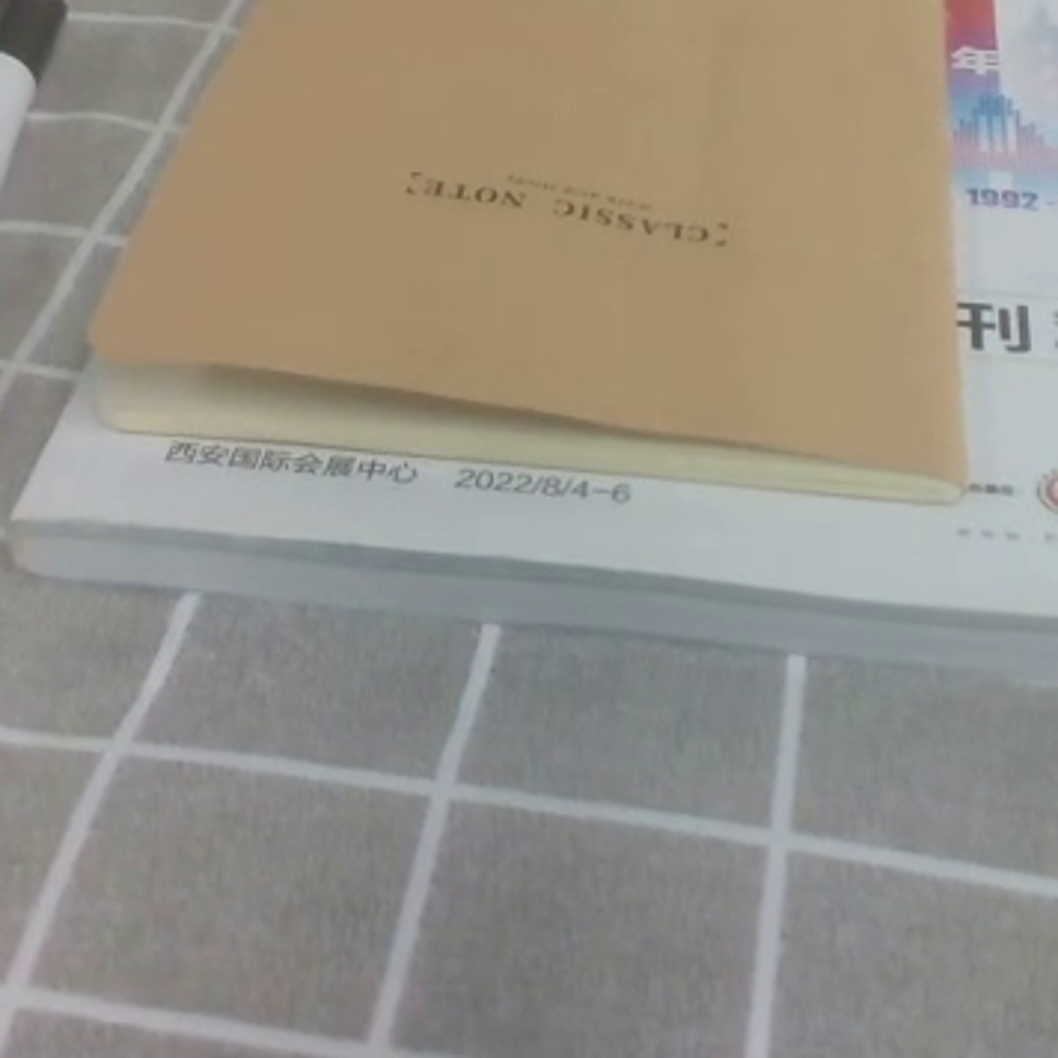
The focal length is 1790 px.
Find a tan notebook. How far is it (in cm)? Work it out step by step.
Position in the image: (560, 164)
Endpoints: (197, 112), (947, 175)
Size in pixels = sqrt((947 - 197)**2 + (175 - 112)**2) = 753 px
True size ~ 14.1 cm
Depth = focal length * true size / size in pixels = 1790 * 14.1 / 753 = 33.5 cm
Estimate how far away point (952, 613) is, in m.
0.269
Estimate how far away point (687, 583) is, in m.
0.272
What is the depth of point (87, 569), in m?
0.284
